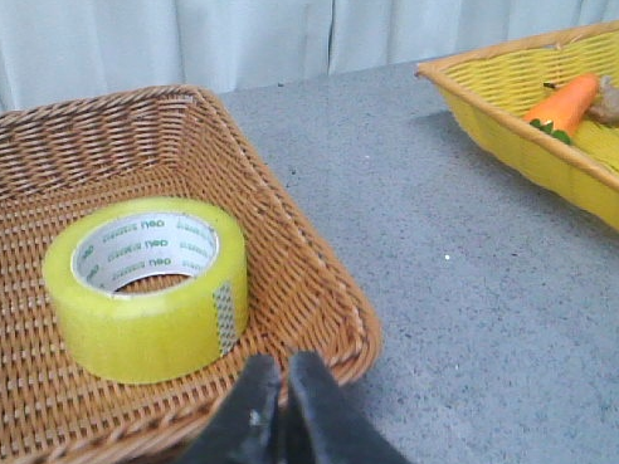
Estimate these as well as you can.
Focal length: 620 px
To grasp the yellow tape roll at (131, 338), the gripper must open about 10.1 cm.
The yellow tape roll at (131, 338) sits 31.0 cm from the camera.
